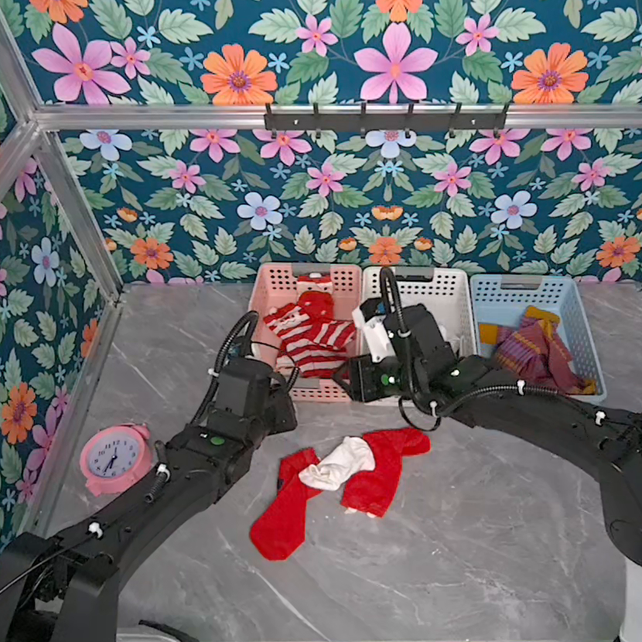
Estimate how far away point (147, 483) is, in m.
0.55
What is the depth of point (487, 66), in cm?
90.0
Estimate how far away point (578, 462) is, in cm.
54.8
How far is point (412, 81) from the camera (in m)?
0.92
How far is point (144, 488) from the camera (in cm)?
54.5
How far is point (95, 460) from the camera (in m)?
0.94
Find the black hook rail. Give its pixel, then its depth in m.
(496, 123), 0.937 m
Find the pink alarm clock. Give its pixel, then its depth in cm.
(110, 455), 94.3 cm
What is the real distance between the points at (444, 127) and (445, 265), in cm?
34.3
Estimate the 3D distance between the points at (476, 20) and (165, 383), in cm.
81.2
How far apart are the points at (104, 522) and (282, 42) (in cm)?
72.3
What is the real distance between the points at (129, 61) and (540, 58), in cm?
64.6
